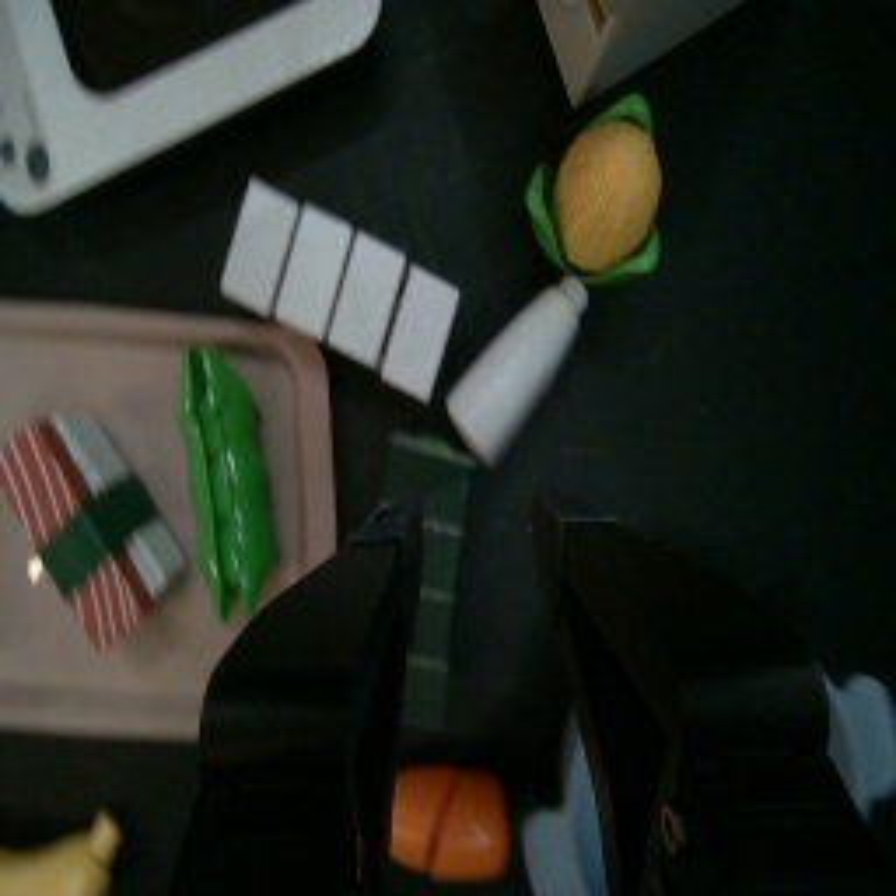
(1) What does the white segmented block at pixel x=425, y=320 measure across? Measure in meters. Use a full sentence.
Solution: The width across the white segmented block at pixel x=425, y=320 works out to 0.023 meters.
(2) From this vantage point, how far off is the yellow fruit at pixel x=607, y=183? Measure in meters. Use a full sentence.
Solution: From the lens, the yellow fruit at pixel x=607, y=183 is about 0.215 meters away.
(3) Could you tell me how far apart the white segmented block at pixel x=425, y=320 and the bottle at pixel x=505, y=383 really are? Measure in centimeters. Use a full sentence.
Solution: The 3D distance between the white segmented block at pixel x=425, y=320 and the bottle at pixel x=505, y=383 comes to 3.9 centimeters.
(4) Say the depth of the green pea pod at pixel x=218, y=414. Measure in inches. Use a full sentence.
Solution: The camera sees the green pea pod at pixel x=218, y=414 at a depth of 9.7 inches.
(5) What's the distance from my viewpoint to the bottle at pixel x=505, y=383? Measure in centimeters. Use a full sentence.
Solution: The bottle at pixel x=505, y=383 appears at a camera distance of 23.2 centimeters.
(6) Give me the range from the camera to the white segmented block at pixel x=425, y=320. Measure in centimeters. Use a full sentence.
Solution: Looking through the camera, the white segmented block at pixel x=425, y=320 is about 23.3 centimeters away.
